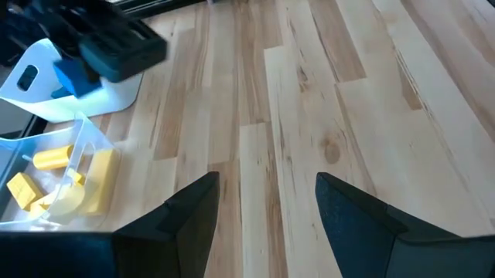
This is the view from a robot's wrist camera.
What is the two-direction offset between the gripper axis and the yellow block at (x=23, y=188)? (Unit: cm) left 34 cm, down 13 cm
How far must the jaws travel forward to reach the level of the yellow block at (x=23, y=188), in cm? around 22 cm
